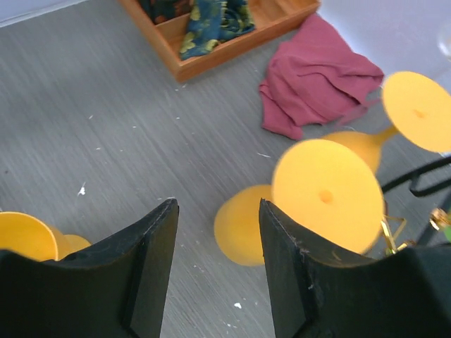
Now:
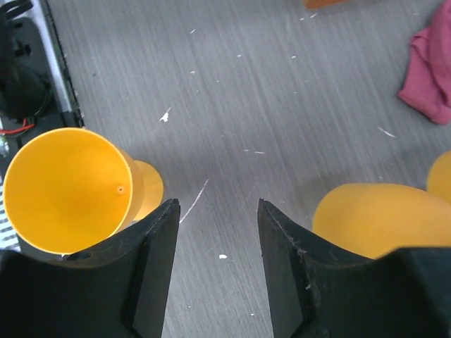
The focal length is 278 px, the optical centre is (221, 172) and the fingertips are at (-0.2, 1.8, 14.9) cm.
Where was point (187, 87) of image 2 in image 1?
[96, 162]
